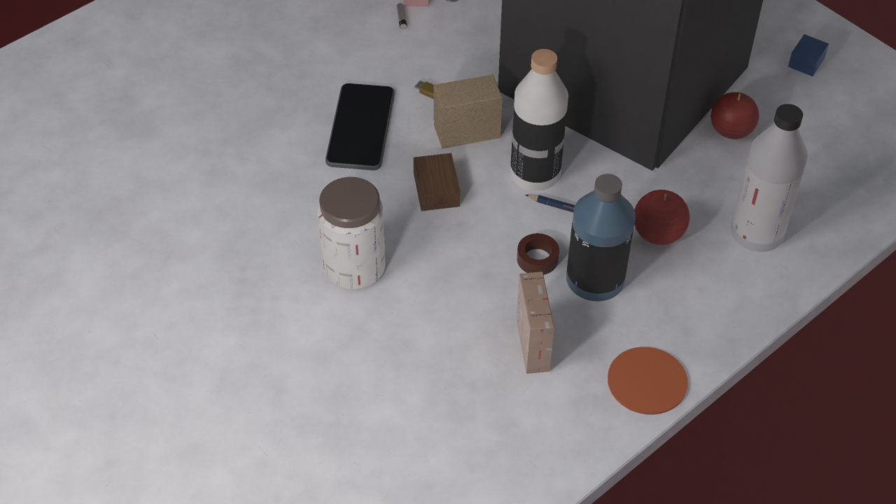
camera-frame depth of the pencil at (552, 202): 1.74 metres
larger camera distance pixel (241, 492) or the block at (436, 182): the block at (436, 182)
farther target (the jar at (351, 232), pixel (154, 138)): pixel (154, 138)
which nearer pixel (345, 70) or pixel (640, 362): pixel (640, 362)
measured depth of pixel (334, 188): 1.60 metres
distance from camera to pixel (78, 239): 1.71 metres
